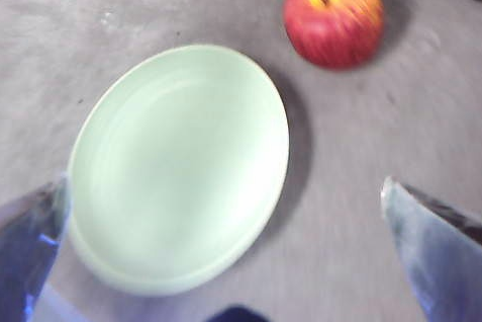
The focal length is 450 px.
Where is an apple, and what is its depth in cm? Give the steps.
Pixel: (333, 14)
Opposite edges: (283, 18), (383, 18)
Apparent size = 383 − 283 = 100 px
Physical size ≈ 7.1 cm
Distance = focal length × physical size / apparent size = 450 × 7.1 / 100 = 31.9 cm
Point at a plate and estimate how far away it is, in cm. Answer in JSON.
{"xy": [180, 165], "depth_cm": 38.6}
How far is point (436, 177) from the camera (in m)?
0.304
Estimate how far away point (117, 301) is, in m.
0.357
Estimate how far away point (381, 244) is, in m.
0.300
